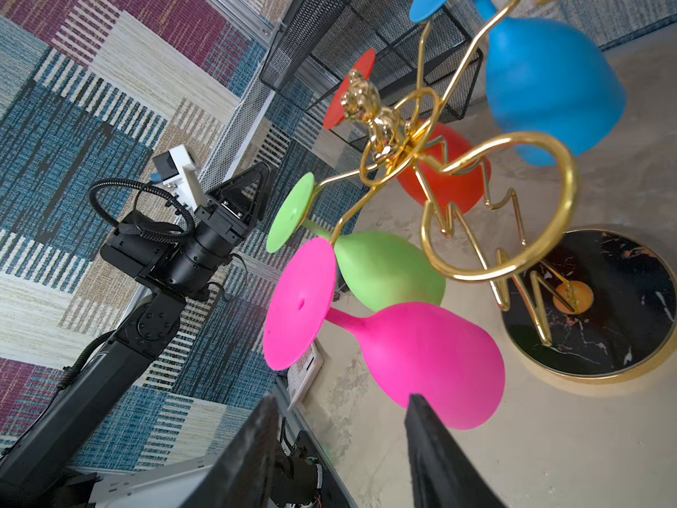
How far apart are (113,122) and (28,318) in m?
0.403

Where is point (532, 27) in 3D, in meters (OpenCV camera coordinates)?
(0.142, -0.154, 0.204)

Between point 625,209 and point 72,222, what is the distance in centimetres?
90.3

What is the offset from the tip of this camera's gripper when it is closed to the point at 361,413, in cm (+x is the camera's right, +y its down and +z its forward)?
(4.2, 21.6, 41.6)

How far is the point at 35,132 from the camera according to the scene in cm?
55.0

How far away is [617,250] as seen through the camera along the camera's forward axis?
0.951 feet

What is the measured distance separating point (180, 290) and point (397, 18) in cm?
59.1

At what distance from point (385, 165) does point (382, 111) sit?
1.27 inches

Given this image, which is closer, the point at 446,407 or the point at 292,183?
the point at 446,407

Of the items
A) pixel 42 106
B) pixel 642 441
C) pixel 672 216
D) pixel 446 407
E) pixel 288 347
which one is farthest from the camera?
pixel 42 106

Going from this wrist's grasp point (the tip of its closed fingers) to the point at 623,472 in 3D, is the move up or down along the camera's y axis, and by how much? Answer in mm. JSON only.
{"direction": "down", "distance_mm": 126}

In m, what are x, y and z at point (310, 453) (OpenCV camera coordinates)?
(-0.054, 0.371, 0.574)

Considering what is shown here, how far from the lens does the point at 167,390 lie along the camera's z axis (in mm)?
700

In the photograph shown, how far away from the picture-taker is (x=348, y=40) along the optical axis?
0.636m

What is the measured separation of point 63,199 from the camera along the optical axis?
1.896 ft

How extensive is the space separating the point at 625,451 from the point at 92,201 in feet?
2.090

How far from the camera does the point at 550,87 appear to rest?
20.7cm

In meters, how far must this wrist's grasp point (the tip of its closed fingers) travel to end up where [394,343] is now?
0.105

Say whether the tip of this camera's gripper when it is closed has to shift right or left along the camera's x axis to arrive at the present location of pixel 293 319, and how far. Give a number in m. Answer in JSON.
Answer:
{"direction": "left", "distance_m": 0.027}

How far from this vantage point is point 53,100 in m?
0.558

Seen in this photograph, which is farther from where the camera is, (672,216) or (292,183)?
(292,183)

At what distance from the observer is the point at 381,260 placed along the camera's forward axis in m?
0.268

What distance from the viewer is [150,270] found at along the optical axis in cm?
38.5

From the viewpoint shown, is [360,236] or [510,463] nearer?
[360,236]

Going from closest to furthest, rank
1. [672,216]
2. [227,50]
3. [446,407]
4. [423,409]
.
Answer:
[423,409], [446,407], [672,216], [227,50]

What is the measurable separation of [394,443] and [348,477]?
11.5 centimetres

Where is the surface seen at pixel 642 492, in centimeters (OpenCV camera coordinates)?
(24.9, 18.2, 23.2)
